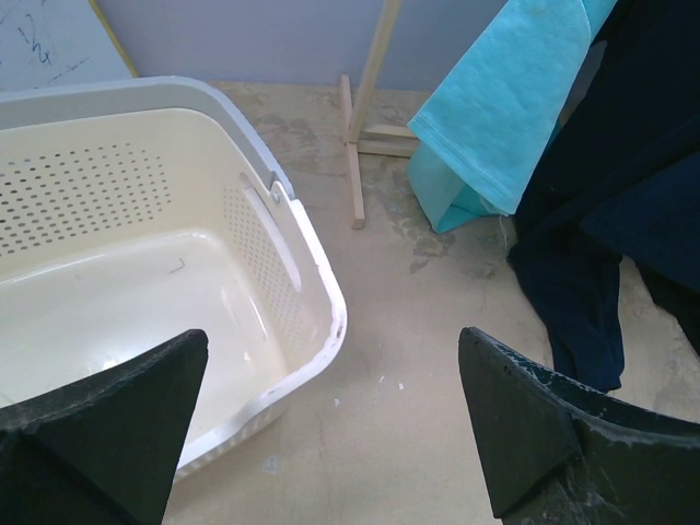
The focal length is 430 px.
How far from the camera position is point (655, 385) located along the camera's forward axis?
52.6 centimetres

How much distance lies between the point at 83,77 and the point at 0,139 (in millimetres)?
232

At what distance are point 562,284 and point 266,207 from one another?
1.231 feet

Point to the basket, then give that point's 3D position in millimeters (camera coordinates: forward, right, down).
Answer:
[111,197], at (393, -228, -64)

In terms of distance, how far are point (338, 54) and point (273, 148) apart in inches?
7.26

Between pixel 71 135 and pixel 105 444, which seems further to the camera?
pixel 71 135

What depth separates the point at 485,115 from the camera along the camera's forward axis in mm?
300

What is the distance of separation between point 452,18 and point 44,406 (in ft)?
2.273

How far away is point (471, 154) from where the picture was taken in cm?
32.4

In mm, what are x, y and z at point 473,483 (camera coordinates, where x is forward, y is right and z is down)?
(421, 117, 217)

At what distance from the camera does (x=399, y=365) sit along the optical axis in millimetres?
465

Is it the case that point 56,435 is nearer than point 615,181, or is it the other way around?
point 56,435

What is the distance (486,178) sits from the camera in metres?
0.332

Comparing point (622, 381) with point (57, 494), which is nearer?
point (57, 494)

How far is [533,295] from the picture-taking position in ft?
1.728

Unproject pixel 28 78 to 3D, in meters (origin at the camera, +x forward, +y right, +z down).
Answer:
(0.445, -0.345, -0.199)

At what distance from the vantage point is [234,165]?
35.8 centimetres

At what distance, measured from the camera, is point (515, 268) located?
54.3 centimetres
